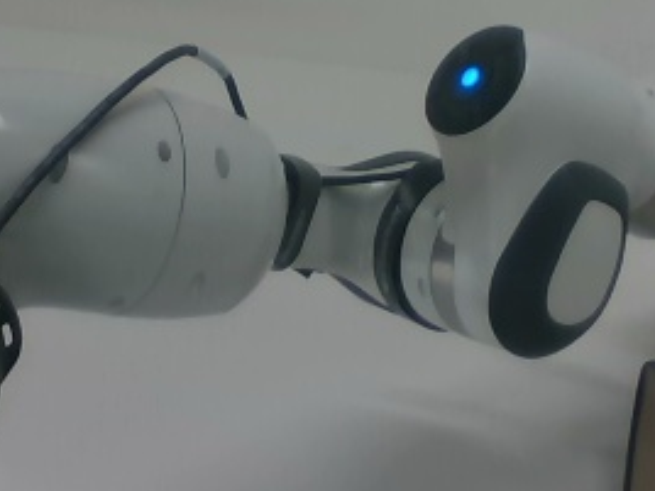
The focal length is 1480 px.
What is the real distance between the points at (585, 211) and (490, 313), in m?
0.075
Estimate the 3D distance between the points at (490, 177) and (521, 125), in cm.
3.3
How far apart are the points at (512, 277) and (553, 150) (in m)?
0.072
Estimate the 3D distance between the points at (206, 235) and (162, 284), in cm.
2.9
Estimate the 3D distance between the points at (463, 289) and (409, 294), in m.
0.051
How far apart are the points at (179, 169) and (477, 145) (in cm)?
19.9
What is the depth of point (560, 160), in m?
0.801
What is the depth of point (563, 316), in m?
0.803
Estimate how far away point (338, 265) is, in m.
0.874
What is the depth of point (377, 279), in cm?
87.4
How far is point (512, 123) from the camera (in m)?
0.783
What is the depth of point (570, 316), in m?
0.806
